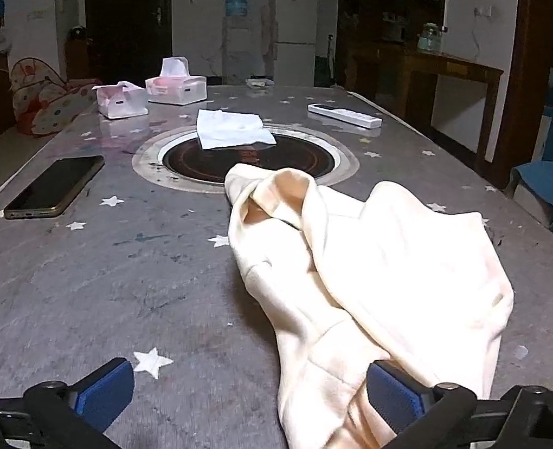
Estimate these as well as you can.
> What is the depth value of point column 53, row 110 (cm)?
About 290.2 cm.
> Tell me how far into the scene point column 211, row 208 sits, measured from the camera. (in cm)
About 39.7 cm.
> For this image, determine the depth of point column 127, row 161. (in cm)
About 51.8 cm.
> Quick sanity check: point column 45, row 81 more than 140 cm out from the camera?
Yes.
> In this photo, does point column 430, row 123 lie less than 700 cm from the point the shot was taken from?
Yes.
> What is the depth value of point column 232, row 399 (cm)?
About 19.9 cm.
